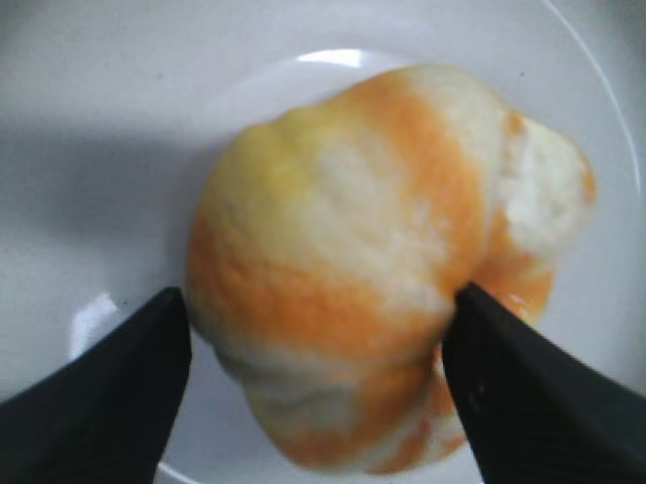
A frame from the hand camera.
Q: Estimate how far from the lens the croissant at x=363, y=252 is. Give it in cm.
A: around 9.7 cm
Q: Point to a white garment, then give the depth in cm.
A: can't see any white garment
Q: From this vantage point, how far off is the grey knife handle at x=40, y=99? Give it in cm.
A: not found
